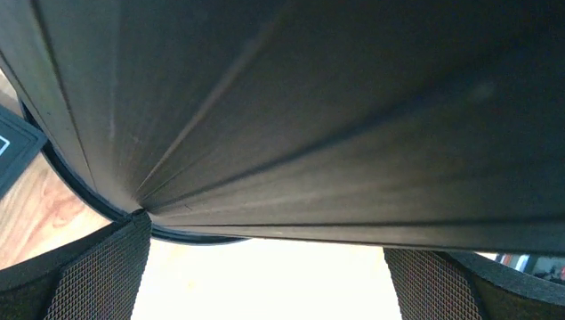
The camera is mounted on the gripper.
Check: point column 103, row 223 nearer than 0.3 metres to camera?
Yes
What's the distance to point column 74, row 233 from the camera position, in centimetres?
24.3 centimetres
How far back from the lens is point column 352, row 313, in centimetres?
32.7 centimetres
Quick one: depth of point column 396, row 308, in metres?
0.346 metres
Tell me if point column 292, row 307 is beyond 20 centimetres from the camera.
Yes
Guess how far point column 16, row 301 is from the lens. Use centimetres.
6.8 centimetres
